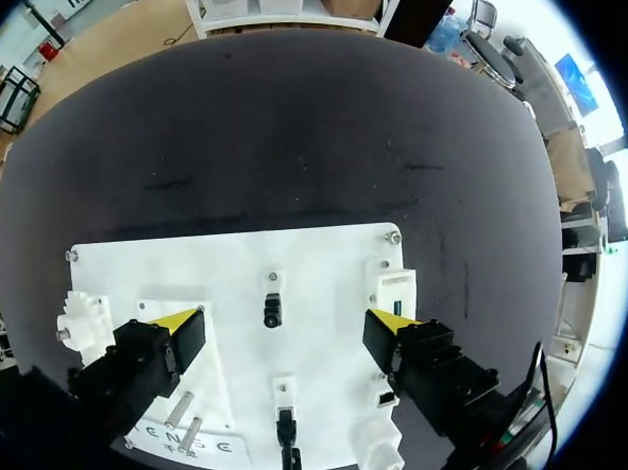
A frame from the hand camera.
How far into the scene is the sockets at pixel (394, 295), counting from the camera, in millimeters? 132 mm.
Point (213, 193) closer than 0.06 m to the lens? Nope.
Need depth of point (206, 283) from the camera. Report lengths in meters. 0.136 m.
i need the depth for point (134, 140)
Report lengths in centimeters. 14.0 cm.
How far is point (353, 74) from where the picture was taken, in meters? 0.173 m.
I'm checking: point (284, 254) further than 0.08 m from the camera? Yep.
